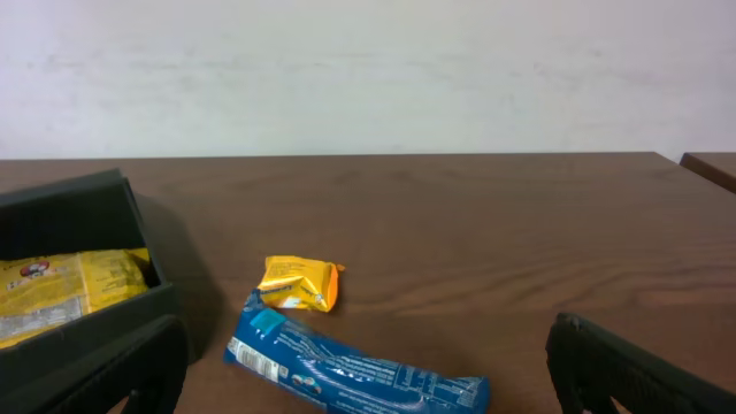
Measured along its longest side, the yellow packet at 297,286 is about 0.062 meters.
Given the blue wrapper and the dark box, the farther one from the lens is the dark box.
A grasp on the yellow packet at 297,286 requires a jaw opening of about 0.042 meters.
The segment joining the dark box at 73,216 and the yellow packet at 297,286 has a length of 0.220 meters.
